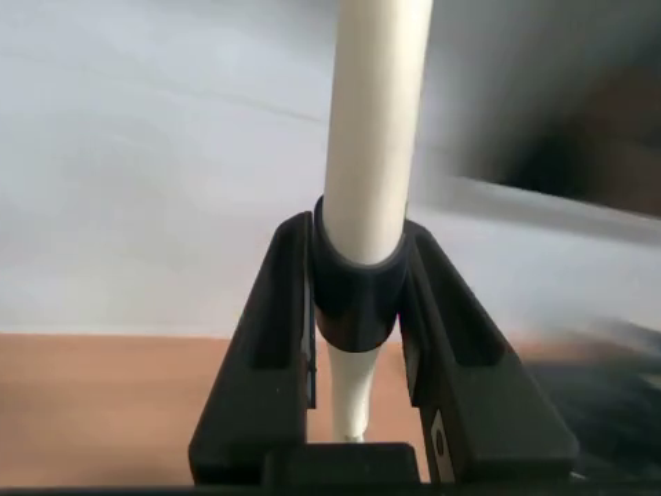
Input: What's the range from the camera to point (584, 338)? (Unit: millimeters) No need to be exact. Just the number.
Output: 1250
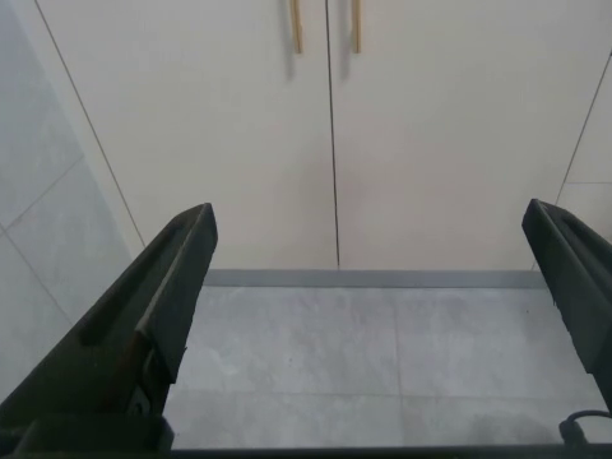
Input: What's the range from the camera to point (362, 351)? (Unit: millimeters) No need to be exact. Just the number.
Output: 869
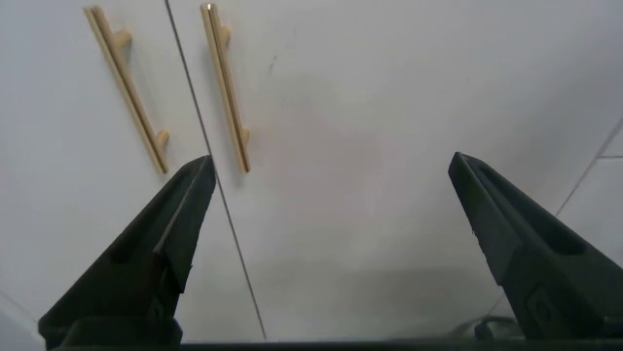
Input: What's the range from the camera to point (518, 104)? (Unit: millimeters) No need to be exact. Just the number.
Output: 267
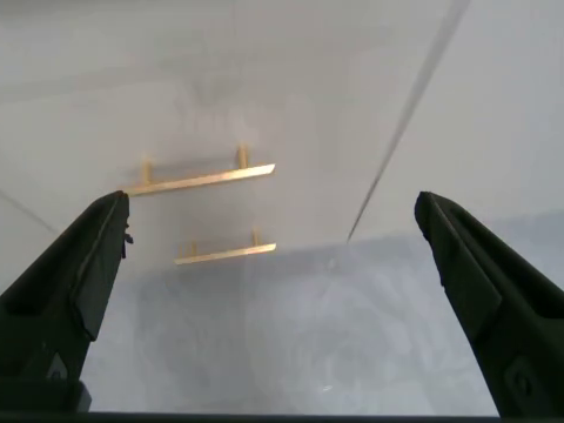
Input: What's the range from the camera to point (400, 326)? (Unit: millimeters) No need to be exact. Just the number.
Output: 733
